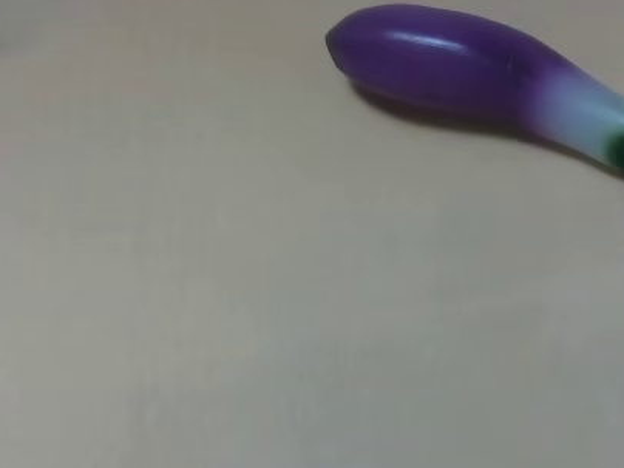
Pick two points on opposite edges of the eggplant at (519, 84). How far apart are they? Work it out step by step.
Real size ≈ 4.4 cm
Edge pixels: (507, 126), (534, 39)
Size in the image = √((534 - 507)² + (126 - 39)²) = 91 px
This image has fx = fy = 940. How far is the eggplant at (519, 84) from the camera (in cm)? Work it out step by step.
Depth = focal length × real size / size in the image = 940 × 4.4 / 91 = 45.5 cm
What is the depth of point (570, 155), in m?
0.490
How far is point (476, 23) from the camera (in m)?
0.473
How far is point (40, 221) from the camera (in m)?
0.508
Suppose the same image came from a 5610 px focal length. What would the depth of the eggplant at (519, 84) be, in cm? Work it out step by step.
Depth = focal length × real size / size in the image = 5610 × 4.4 / 91 = 271.3 cm
